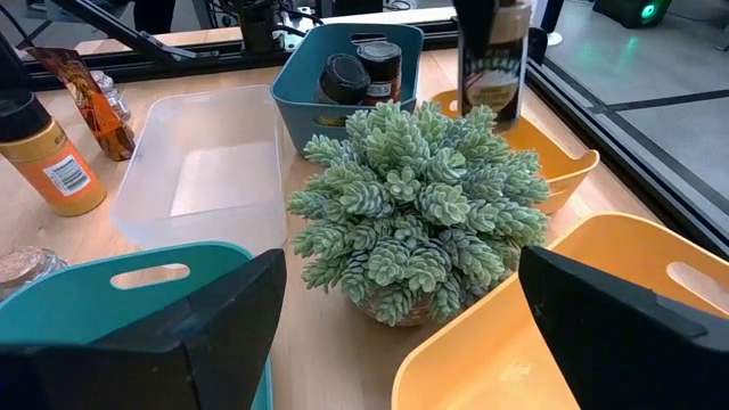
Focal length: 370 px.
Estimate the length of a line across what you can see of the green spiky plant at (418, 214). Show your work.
Actual span: about 14.3 cm
Edges: (296, 214), (543, 214)
Span in the image = 543 - 296 = 247 px
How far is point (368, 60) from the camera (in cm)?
33.7
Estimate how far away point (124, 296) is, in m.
0.234
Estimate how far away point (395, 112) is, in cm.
20.6
